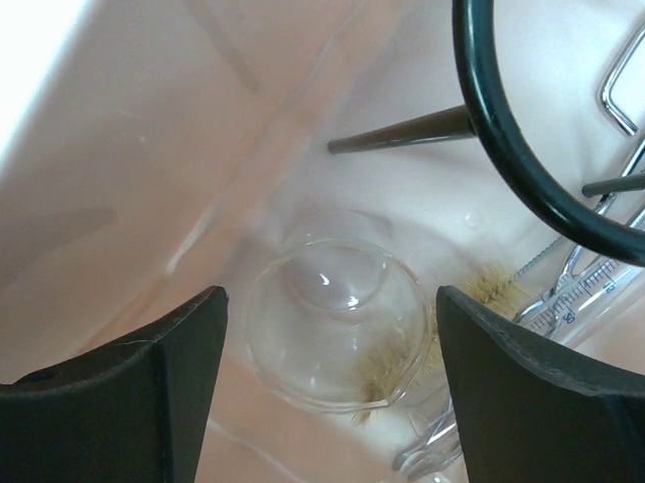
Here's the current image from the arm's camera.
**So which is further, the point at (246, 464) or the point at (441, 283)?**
the point at (246, 464)

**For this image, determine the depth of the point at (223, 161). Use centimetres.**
about 19.2 cm

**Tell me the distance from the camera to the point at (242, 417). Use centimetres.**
about 22.1 cm

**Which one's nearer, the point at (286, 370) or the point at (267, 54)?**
the point at (267, 54)

